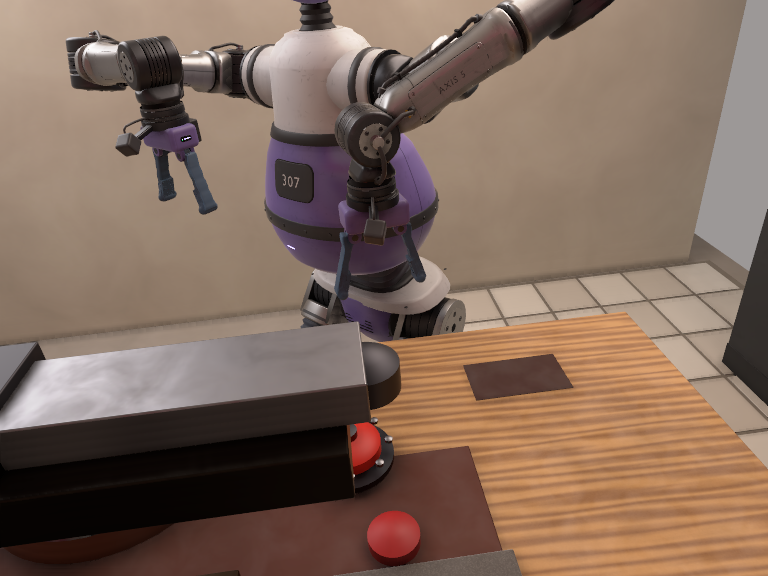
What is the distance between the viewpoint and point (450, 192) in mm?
2314

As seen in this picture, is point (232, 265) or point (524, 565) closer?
point (524, 565)

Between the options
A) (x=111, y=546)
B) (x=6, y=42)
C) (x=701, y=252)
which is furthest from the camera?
(x=701, y=252)

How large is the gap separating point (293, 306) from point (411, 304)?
124.5 cm

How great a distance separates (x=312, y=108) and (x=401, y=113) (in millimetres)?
465

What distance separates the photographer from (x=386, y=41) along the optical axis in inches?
78.77

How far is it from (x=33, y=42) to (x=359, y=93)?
1504 mm

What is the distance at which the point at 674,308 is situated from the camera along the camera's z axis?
228.5 cm

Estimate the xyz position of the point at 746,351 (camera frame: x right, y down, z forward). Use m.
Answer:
(1.202, 0.211, 1.856)

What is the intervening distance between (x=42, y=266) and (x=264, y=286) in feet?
2.913

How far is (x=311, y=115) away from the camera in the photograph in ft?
3.579

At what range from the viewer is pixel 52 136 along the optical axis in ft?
6.680

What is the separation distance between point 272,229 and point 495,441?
1760 millimetres

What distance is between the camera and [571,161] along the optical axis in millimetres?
2305

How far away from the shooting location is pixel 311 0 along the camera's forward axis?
1.024 meters

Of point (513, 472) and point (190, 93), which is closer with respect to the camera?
point (513, 472)

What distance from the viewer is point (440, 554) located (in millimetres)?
581

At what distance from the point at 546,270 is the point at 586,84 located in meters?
0.810

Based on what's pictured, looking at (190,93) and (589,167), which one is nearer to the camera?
(190,93)

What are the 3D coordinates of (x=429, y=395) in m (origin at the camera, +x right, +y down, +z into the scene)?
(0.065, 0.153, 0.798)

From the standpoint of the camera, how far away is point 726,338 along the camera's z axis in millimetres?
2092

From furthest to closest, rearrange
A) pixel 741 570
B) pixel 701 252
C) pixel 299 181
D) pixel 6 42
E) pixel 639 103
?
pixel 701 252 → pixel 639 103 → pixel 6 42 → pixel 299 181 → pixel 741 570

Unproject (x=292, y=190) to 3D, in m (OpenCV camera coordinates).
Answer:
(-0.190, -0.203, 1.163)
